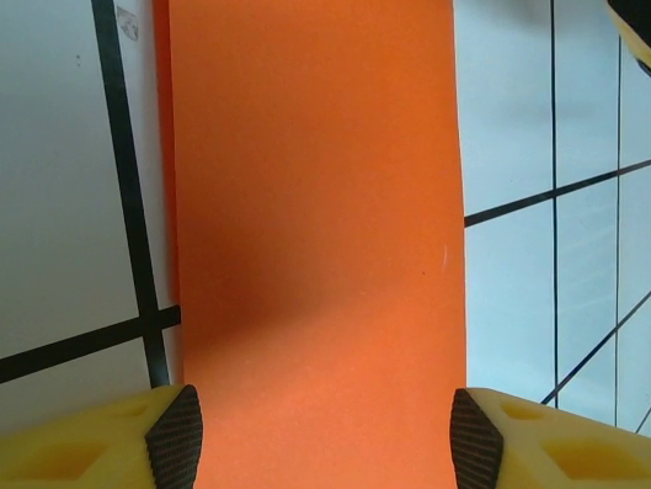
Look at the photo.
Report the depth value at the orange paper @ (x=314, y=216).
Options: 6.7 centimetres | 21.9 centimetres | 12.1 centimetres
12.1 centimetres
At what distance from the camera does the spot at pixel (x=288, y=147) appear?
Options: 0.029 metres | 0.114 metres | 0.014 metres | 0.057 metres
0.114 metres
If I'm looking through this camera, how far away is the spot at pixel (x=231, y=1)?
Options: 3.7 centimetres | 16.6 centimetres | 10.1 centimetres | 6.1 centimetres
10.1 centimetres
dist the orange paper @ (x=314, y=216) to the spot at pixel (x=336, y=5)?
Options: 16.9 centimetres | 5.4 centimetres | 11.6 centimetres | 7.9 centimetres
5.4 centimetres
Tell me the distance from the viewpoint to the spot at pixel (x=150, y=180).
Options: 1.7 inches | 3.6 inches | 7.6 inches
3.6 inches
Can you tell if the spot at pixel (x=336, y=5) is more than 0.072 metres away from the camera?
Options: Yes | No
Yes
